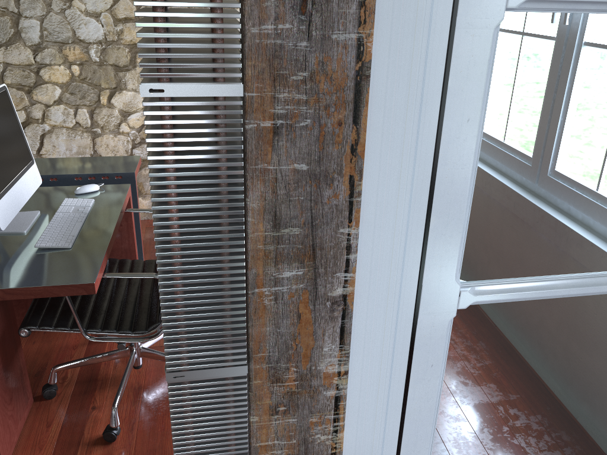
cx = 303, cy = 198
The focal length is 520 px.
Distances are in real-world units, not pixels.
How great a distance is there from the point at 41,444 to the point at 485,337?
180 centimetres

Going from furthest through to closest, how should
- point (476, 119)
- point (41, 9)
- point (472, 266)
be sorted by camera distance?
point (41, 9) → point (472, 266) → point (476, 119)

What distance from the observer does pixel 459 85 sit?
66cm

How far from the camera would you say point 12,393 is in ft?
6.27

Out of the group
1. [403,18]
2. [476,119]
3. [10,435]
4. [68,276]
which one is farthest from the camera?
[10,435]

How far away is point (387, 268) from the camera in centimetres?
75

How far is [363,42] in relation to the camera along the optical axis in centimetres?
61

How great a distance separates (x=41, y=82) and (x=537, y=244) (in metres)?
3.33

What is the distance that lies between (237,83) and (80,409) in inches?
77.6

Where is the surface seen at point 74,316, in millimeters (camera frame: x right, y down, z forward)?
(-781, 403, 1793)

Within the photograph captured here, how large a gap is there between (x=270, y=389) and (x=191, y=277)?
0.23m

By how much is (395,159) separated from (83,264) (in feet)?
4.43

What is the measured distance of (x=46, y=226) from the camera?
1.97m

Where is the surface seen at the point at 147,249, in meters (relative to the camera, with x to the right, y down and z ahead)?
(-1.00, 0.33, 3.36)

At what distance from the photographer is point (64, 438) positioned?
77.4 inches

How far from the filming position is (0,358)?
182 cm

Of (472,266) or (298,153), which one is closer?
(298,153)

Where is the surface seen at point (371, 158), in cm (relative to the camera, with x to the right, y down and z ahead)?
(9, -5, 68)

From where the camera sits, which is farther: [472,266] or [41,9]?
[41,9]

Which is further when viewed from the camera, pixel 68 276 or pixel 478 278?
pixel 68 276

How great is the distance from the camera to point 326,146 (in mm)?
655

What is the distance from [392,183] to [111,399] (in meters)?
1.92

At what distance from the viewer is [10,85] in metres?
3.30
